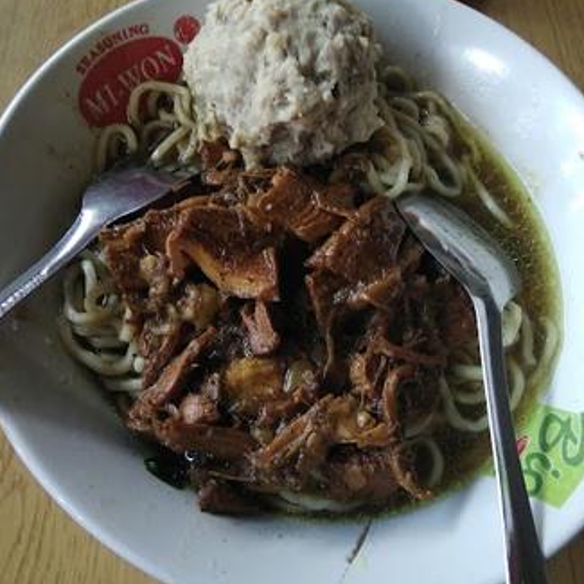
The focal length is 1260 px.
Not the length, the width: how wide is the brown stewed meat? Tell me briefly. Somewhere near 11.0 cm.
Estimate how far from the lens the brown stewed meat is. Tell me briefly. The camera is 36.8 cm from the brown stewed meat.
